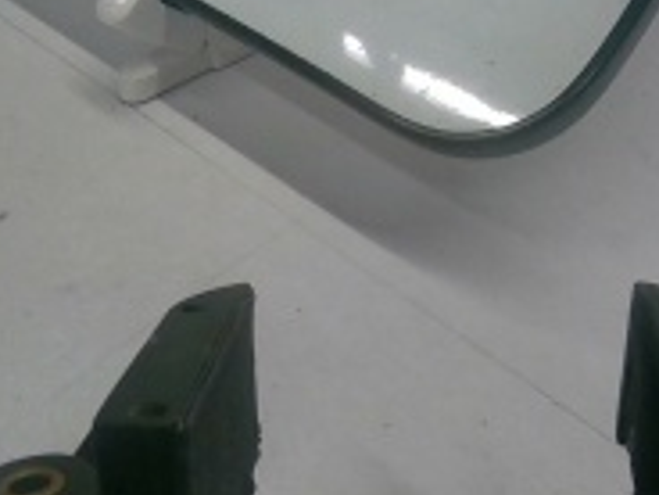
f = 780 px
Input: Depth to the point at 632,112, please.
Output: 8.8 inches.
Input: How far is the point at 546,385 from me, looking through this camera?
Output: 6.3 inches.
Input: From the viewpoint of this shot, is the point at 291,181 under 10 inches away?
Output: Yes.
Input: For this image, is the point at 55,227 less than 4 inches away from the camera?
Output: No.
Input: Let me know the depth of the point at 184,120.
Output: 8.6 inches.
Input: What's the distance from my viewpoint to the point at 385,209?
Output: 7.7 inches.
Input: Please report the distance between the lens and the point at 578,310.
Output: 6.9 inches.
